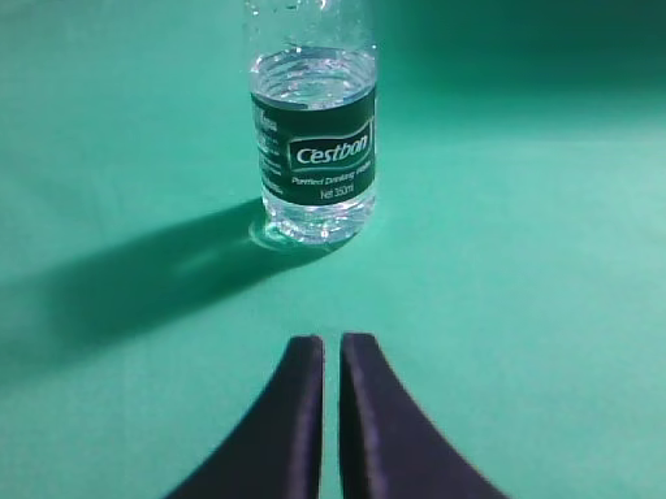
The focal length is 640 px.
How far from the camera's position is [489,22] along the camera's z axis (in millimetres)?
537

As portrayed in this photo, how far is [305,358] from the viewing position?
4.12 inches

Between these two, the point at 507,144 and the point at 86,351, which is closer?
the point at 86,351

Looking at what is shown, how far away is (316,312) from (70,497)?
12.4 centimetres

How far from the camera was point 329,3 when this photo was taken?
0.831 feet

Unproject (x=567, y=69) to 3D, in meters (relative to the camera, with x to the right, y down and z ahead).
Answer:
(0.171, -0.132, 0.466)

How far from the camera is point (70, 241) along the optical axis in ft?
1.14

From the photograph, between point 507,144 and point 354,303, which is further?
point 507,144

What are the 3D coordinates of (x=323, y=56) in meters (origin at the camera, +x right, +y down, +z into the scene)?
(-0.004, -0.081, 0.264)

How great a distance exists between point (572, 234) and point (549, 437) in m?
0.12

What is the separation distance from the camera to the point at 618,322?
0.29m

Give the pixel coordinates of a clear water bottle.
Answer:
(311, 120)

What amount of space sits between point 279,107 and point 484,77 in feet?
0.79

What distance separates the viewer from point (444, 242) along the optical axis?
33.3cm

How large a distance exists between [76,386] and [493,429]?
17.4 centimetres

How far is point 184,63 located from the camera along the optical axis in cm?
50.8

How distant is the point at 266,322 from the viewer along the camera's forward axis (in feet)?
0.98
